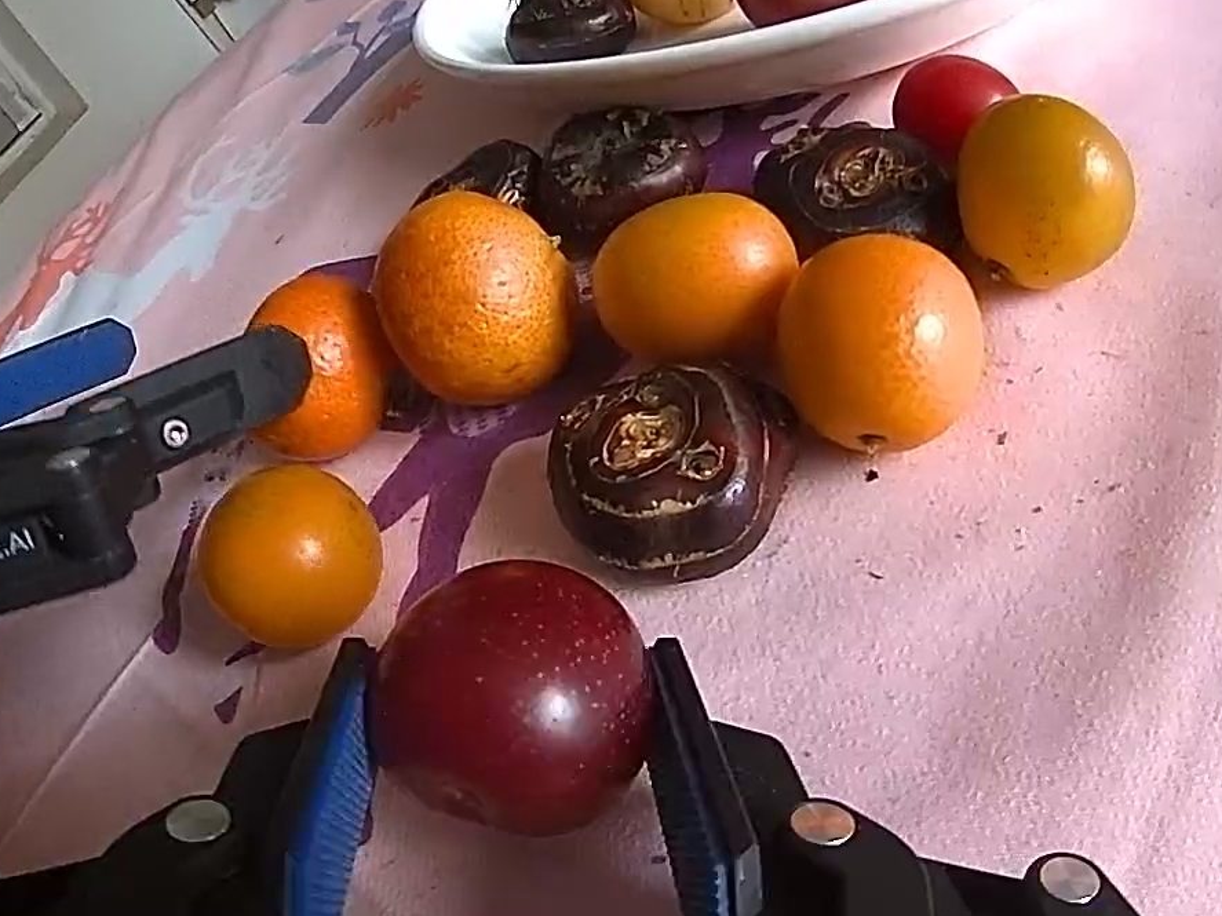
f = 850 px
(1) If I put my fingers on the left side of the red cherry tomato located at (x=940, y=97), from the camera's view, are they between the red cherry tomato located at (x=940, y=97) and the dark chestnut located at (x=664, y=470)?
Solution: yes
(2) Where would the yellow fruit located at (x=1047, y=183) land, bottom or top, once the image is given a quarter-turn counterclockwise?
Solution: top
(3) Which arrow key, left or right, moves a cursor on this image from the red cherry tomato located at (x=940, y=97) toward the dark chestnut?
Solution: left
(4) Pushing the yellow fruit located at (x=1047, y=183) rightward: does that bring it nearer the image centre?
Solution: no
